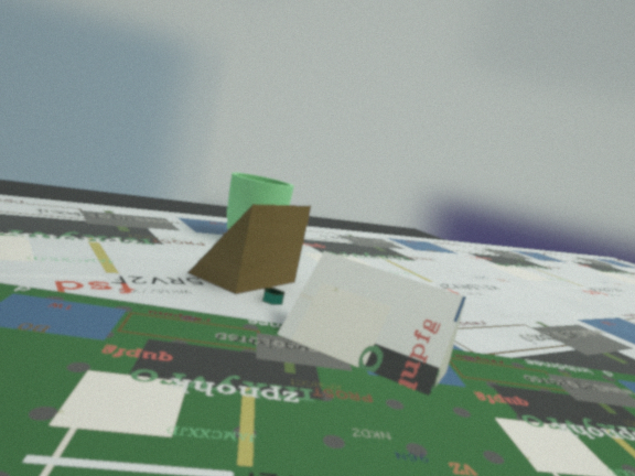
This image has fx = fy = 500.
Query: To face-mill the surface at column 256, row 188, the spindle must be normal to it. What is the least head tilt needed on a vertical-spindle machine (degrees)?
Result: 89 degrees
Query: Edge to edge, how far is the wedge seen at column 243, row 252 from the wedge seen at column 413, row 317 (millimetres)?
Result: 49 millimetres
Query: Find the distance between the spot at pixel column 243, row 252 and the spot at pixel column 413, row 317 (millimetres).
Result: 114 millimetres
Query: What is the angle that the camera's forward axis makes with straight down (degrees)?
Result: 79 degrees
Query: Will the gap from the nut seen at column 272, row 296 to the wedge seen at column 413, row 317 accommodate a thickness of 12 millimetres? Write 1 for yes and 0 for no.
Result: 1
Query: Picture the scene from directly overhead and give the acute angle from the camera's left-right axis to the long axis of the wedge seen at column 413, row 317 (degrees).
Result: 28 degrees
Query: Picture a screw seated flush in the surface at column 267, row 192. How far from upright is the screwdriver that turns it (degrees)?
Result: 89 degrees
